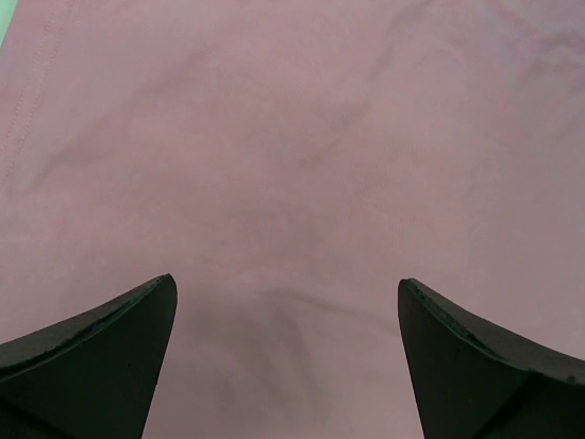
Question: closer one? the point at (498,98) / the point at (100,159)
(A) the point at (498,98)
(B) the point at (100,159)
Answer: B

Question: The point at (110,159) nearer to the lens than the point at (318,173)?
(A) No
(B) Yes
Answer: B

Question: Estimate depth: the point at (224,427).
(A) 35 centimeters
(B) 53 centimeters
(C) 23 centimeters
(D) 15 centimeters
Answer: C

Question: What's the straight distance from the point at (224,427) over to the point at (498,98)?
(A) 29 centimeters
(B) 17 centimeters
Answer: A

Question: please estimate depth for the point at (78,393)
(A) 25 centimeters
(B) 5 centimeters
(C) 9 centimeters
(D) 15 centimeters
Answer: C

